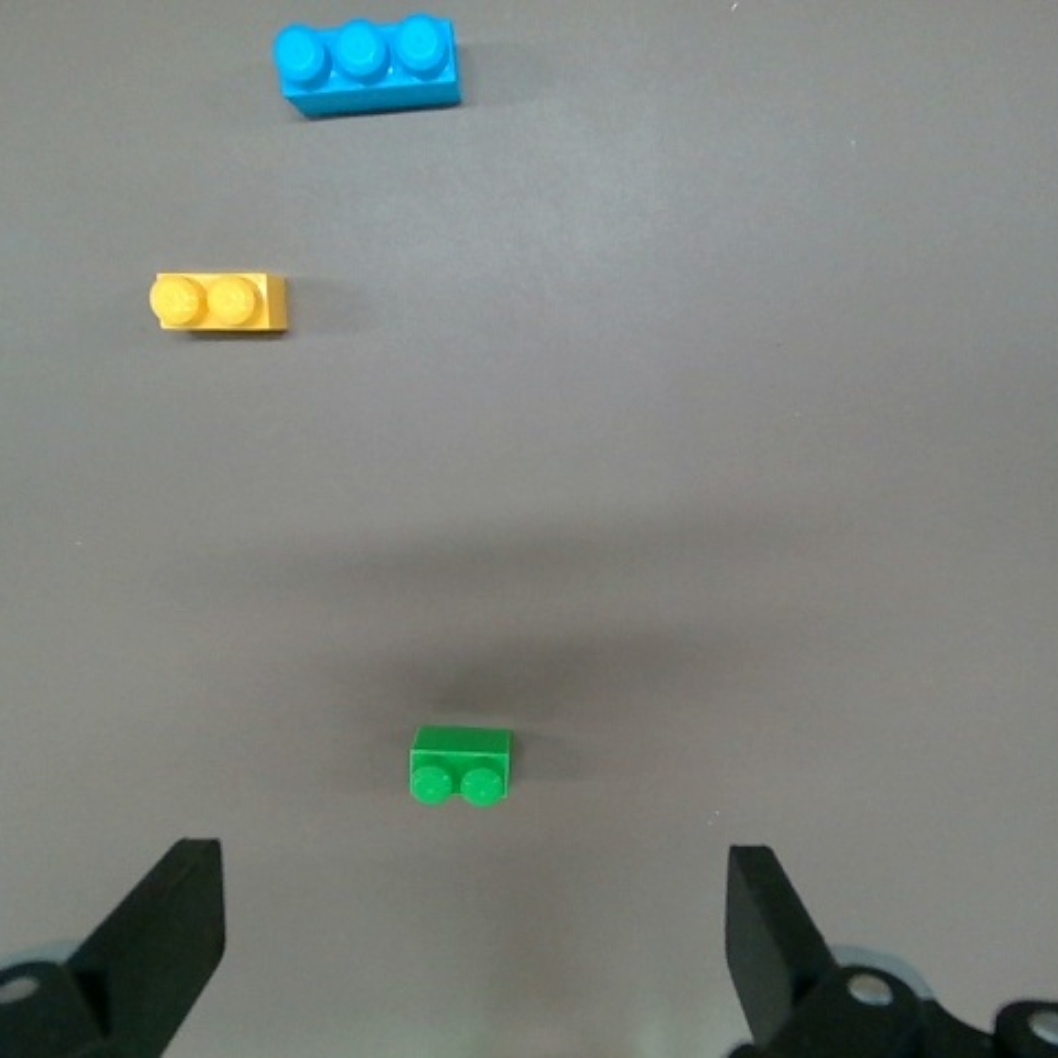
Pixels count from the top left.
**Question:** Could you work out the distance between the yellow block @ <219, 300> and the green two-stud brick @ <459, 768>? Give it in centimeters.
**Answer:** About 31.1 cm

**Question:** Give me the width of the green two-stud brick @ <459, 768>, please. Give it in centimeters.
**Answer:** About 6.3 cm

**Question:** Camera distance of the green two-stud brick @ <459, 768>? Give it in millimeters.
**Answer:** About 537 mm

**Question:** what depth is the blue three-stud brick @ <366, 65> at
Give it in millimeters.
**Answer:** About 436 mm

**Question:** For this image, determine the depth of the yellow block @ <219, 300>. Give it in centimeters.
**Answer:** About 46.9 cm

